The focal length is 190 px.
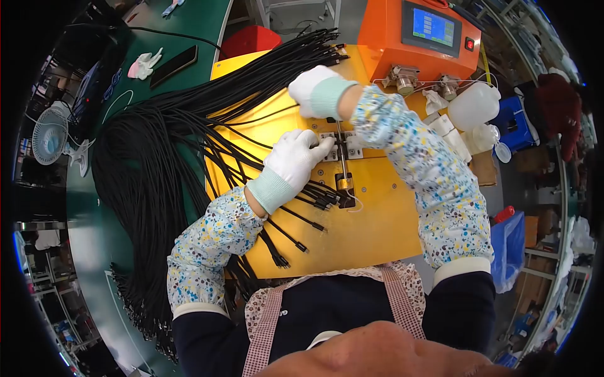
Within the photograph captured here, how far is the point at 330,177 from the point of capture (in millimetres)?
328

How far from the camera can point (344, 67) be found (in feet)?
1.124

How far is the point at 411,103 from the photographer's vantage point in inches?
13.44

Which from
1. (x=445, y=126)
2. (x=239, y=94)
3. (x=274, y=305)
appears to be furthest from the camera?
(x=239, y=94)

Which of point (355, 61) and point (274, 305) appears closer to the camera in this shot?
point (274, 305)

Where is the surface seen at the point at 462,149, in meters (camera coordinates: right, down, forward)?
(0.299, -0.085, 0.277)

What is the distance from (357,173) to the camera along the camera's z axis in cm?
32.6

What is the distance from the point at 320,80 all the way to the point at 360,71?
176 mm

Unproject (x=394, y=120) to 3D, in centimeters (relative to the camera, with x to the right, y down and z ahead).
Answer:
(9.7, -8.2, 19.2)

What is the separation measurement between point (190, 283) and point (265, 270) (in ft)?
0.450

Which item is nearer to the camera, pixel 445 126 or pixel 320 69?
pixel 320 69

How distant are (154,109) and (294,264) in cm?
46.3

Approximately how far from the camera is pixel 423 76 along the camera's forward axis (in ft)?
0.940

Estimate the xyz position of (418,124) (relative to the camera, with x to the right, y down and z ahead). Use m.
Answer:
(0.132, -0.082, 0.193)

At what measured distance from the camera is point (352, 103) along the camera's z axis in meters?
0.210

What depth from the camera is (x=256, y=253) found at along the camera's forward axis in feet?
1.035

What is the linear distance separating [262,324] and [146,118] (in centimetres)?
49.1

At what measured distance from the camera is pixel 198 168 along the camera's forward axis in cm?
32.6

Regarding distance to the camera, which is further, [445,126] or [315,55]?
[315,55]

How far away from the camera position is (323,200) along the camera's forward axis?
0.320 meters

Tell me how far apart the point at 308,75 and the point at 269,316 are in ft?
1.119

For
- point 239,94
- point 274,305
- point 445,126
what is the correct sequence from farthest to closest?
point 239,94 → point 445,126 → point 274,305

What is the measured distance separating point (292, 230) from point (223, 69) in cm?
37.8
